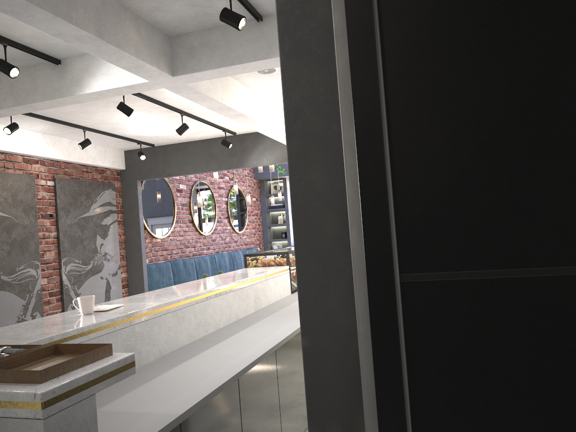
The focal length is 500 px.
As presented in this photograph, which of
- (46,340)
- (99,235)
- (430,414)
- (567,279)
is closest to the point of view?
(567,279)

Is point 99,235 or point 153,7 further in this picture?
point 99,235

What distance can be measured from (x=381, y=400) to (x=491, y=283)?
31cm

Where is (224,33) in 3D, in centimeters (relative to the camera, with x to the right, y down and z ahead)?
(-45, -132, 352)

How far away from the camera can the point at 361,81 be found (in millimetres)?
989

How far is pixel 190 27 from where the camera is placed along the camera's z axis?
3529 millimetres

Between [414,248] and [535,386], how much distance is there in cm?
33

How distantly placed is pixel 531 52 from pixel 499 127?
145mm

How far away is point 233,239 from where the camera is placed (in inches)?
475

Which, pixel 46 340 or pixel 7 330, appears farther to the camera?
pixel 7 330

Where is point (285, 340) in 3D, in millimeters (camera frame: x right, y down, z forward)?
(-16, 746, 3119)

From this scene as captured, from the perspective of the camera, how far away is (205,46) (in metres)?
3.57

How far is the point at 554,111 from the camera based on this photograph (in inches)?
35.5

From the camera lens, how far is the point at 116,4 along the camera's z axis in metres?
3.06

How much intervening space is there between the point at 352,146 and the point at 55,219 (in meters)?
6.46

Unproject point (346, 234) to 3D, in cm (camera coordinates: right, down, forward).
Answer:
(12, 3, 103)

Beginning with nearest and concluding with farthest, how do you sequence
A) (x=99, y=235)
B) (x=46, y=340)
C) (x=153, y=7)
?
(x=46, y=340) < (x=153, y=7) < (x=99, y=235)

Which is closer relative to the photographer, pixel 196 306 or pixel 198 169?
pixel 196 306

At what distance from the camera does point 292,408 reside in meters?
3.42

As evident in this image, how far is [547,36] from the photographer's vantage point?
2.96 feet

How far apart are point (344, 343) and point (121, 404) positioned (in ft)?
4.62

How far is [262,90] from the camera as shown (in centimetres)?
520

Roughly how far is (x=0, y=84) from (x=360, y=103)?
413 cm
